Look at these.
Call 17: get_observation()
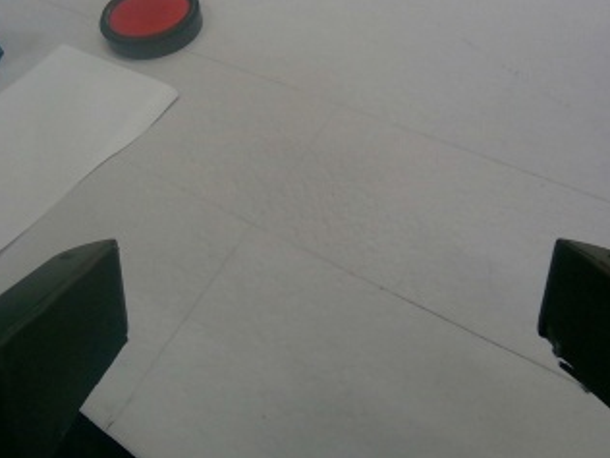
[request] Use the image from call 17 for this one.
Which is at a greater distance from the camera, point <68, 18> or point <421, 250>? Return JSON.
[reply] {"estimate": "point <68, 18>"}
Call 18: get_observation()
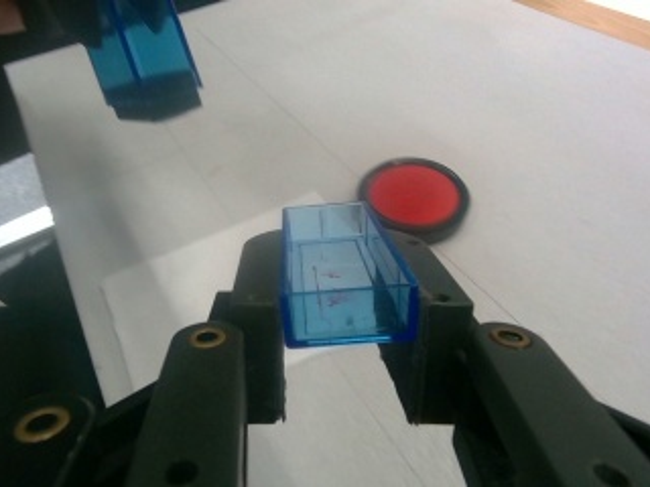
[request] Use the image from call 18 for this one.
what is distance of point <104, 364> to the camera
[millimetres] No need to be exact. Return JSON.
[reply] {"estimate_mm": 223}
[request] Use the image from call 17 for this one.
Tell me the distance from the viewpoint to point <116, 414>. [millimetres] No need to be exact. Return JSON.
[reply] {"estimate_mm": 166}
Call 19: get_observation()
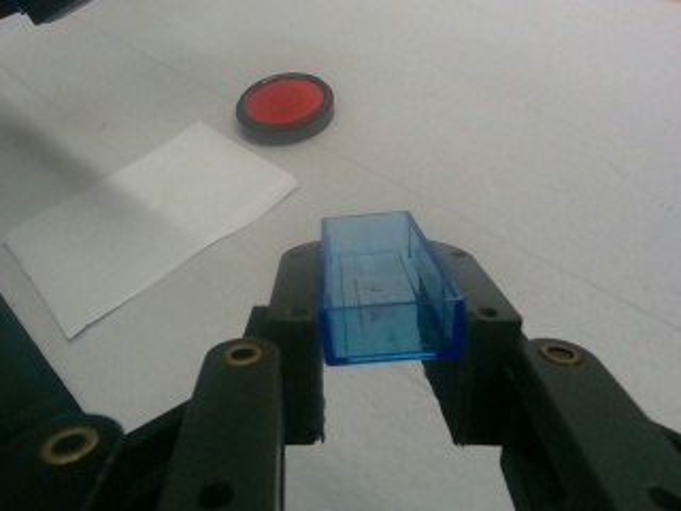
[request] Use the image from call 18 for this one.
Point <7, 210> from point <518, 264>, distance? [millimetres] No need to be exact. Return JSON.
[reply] {"estimate_mm": 1402}
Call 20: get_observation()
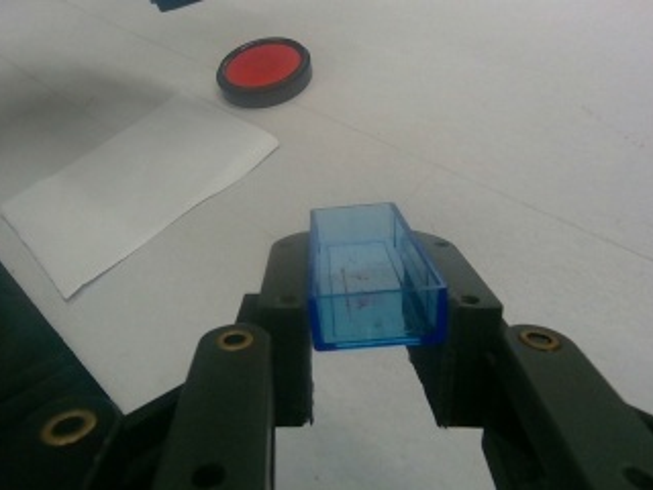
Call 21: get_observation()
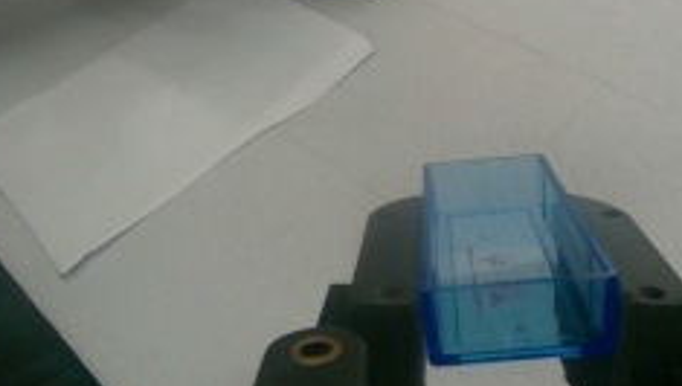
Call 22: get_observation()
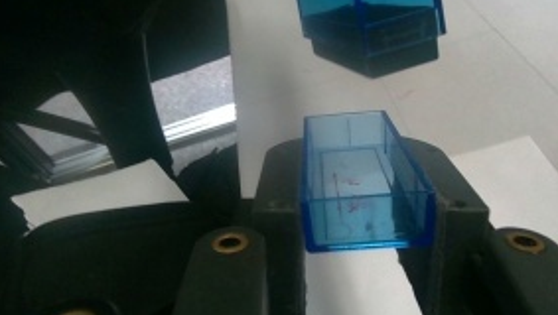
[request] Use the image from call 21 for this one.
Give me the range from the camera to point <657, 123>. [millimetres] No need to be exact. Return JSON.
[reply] {"estimate_mm": 216}
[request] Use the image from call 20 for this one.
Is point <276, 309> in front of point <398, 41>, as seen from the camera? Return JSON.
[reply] {"estimate": true}
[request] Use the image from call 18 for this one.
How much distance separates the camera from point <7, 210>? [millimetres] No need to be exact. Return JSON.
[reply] {"estimate_mm": 1204}
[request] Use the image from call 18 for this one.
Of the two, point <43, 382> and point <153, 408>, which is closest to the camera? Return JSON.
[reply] {"estimate": "point <153, 408>"}
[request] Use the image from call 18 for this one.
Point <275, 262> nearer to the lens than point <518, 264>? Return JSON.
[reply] {"estimate": true}
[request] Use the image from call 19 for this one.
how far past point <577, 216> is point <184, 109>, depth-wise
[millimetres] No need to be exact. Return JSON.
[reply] {"estimate_mm": 100}
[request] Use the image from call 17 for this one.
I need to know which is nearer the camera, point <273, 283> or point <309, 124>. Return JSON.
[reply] {"estimate": "point <273, 283>"}
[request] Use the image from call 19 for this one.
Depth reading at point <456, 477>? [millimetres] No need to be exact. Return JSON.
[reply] {"estimate_mm": 175}
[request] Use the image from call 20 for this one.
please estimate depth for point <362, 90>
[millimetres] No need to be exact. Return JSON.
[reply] {"estimate_mm": 300}
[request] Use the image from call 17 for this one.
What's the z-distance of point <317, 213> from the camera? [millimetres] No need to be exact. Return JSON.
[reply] {"estimate_mm": 208}
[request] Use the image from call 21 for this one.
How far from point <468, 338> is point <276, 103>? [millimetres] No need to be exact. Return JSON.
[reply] {"estimate_mm": 206}
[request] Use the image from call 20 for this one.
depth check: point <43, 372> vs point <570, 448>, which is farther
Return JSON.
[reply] {"estimate": "point <43, 372>"}
